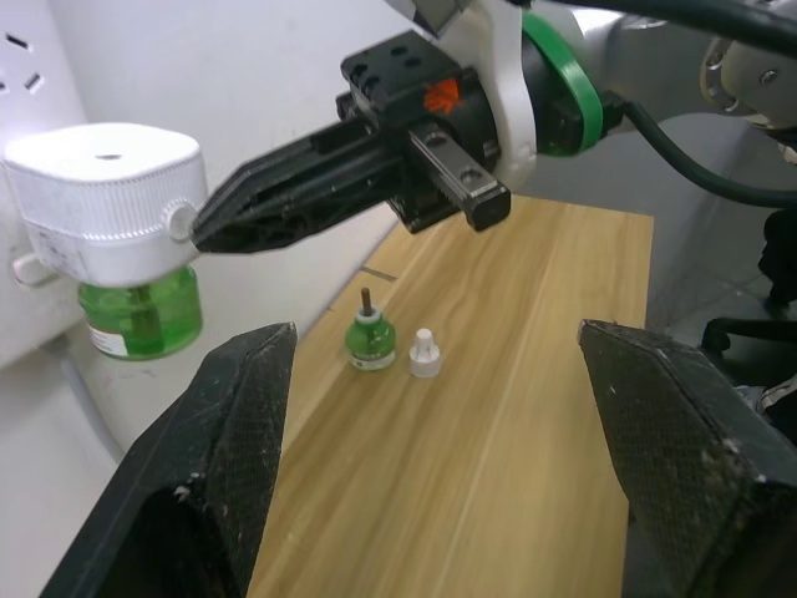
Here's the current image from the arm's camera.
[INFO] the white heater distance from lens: 15.2 centimeters.
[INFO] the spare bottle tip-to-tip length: 6.8 centimeters.
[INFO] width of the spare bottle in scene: 4.1 centimeters.
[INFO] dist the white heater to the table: 32.5 centimeters.
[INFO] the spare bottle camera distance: 43.1 centimeters.
